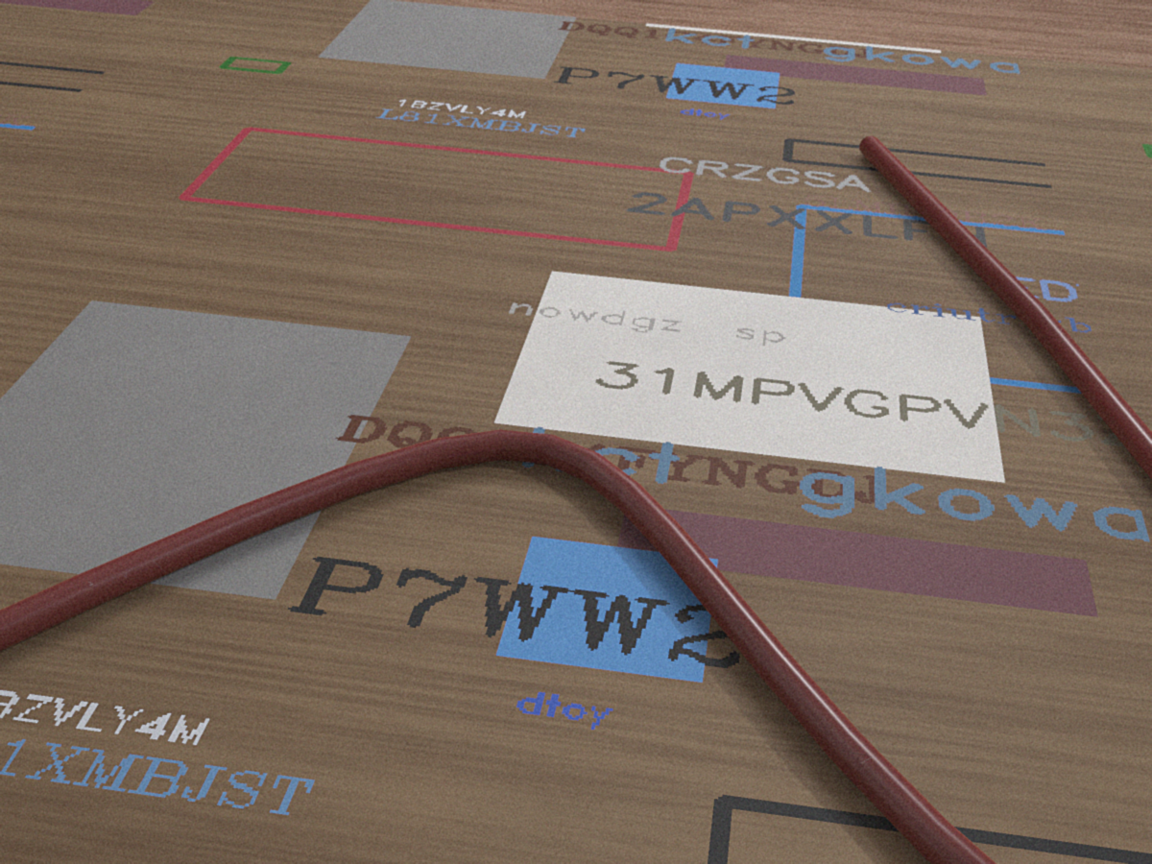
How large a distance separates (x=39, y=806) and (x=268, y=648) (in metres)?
0.051

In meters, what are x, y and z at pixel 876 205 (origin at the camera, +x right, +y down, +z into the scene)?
(0.089, -0.067, 0.491)

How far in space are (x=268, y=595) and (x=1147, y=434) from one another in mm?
195

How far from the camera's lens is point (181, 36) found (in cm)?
59.7

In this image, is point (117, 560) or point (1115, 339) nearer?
point (117, 560)

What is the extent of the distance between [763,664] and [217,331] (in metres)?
0.175

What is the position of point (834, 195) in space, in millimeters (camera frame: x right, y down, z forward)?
(78, -71, 497)

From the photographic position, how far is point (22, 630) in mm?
291

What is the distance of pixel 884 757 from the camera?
270 mm

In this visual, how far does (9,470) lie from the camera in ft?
1.124

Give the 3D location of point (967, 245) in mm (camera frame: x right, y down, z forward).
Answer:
(107, -51, 455)

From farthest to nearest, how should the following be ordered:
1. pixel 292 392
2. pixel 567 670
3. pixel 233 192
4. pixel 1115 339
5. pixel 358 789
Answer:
pixel 233 192, pixel 1115 339, pixel 292 392, pixel 567 670, pixel 358 789

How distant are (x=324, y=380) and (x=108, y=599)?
0.306ft

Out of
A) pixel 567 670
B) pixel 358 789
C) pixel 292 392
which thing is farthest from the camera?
pixel 292 392

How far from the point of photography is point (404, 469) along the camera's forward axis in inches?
13.49

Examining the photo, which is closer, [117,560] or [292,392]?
[117,560]

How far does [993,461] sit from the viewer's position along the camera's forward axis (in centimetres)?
36.6

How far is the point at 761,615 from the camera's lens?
312 millimetres

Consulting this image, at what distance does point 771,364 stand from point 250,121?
0.213 metres

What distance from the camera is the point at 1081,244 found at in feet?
1.554

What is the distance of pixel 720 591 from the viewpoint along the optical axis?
0.307 m

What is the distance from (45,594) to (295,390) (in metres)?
0.096
